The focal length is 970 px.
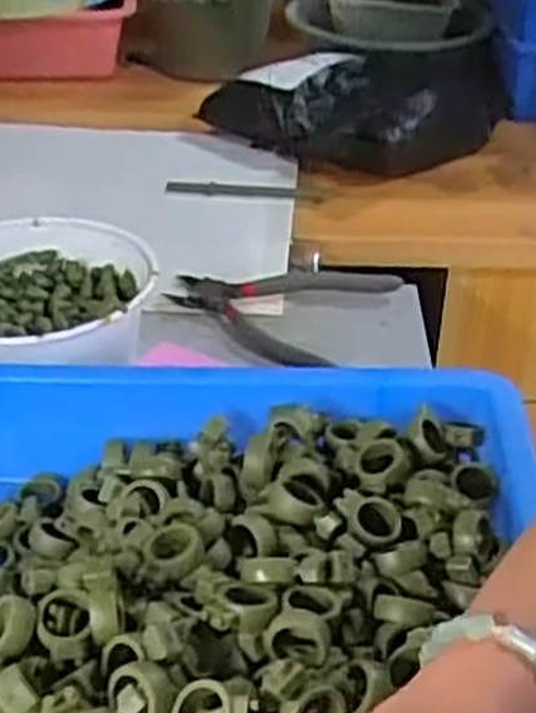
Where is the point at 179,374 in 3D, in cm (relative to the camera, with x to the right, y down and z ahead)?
(-5.0, 1.0, 55.2)

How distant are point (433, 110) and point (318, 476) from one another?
549 mm

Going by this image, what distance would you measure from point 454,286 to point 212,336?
0.827 feet

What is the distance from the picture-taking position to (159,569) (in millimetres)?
432

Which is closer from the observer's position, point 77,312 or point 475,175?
point 77,312

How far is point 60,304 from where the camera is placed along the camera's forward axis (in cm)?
71.3

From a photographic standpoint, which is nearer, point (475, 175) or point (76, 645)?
point (76, 645)

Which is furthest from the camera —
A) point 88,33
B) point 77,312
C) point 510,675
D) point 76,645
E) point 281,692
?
point 88,33

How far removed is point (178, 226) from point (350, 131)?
0.189m

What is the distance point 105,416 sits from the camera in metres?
0.570

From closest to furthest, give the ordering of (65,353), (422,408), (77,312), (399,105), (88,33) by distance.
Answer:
(422,408), (65,353), (77,312), (399,105), (88,33)

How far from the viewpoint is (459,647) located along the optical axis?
304 millimetres

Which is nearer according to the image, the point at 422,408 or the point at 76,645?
the point at 76,645

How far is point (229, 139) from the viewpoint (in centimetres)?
103.0

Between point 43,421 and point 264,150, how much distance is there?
51.2 cm

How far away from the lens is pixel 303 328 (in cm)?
75.4

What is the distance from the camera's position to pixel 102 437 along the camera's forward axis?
581 mm

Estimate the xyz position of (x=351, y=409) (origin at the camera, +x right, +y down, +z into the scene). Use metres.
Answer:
(0.047, 0.030, 0.542)

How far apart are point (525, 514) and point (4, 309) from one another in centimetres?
40.9

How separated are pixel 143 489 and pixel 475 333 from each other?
0.479m

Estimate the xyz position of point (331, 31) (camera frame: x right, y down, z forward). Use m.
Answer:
(0.073, -0.371, 1.147)

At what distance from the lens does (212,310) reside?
767 mm

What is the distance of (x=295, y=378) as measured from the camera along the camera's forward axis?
1.808ft
